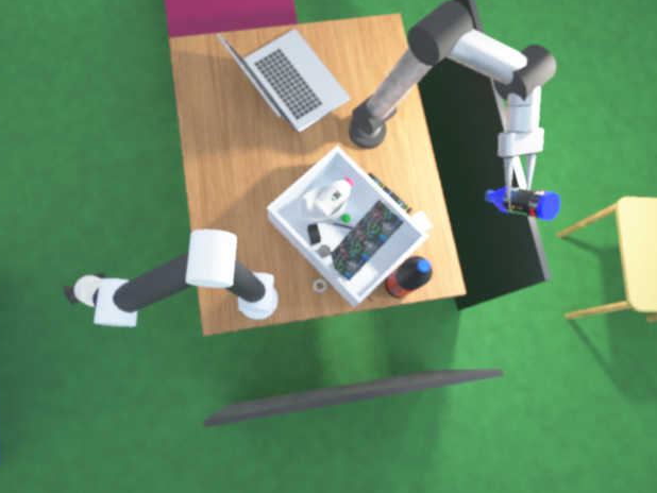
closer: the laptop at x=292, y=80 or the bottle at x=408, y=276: The bottle
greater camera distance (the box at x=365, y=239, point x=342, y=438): Point x=342, y=438
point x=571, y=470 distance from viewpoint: 2.20 meters
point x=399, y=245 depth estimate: 1.68 meters
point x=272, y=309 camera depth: 1.57 meters
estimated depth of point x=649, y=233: 1.98 meters
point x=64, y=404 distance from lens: 2.07 meters
